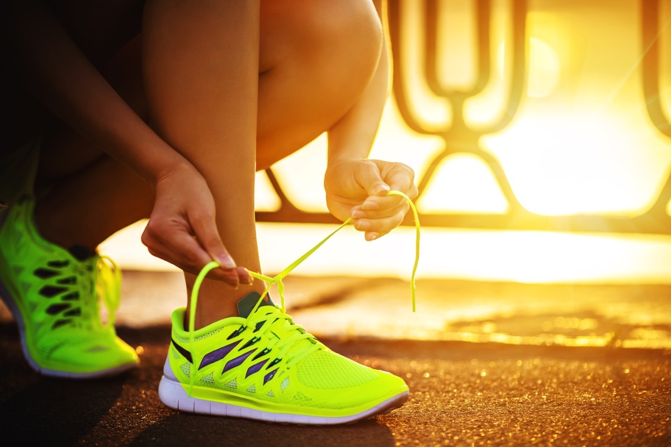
Actual length of the laced shoe @ (269,372), please. Report lengths in mm. 262 millimetres
Can you estimate how far the yellow shoelace @ (289,269) is from the laced shoe @ (269,372)? Report lengths in mm. 113 millimetres
Next: overall length of the shoe sole @ (228,409). Report lengths in mm. 255 millimetres
